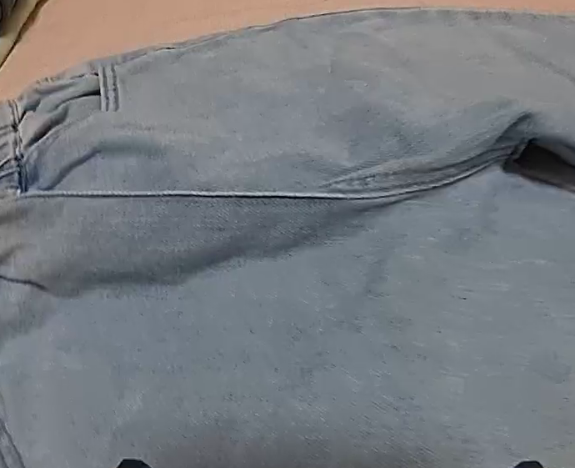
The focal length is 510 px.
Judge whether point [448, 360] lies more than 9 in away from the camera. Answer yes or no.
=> no
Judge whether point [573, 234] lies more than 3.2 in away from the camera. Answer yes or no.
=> yes
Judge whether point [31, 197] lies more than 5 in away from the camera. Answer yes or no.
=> yes
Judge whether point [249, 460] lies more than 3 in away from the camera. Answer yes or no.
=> yes
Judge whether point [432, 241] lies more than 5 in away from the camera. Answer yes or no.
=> yes
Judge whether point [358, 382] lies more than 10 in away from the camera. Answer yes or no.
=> no
